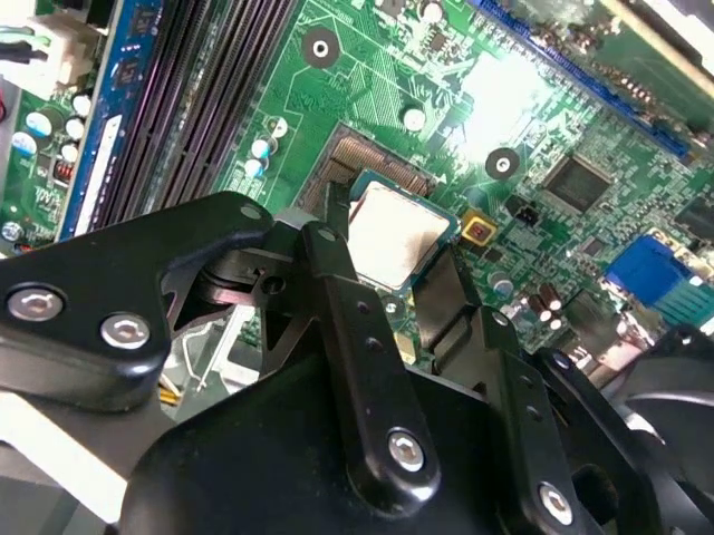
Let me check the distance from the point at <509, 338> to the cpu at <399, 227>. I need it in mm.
50
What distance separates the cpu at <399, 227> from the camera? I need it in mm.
146
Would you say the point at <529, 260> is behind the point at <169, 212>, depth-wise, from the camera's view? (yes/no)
yes
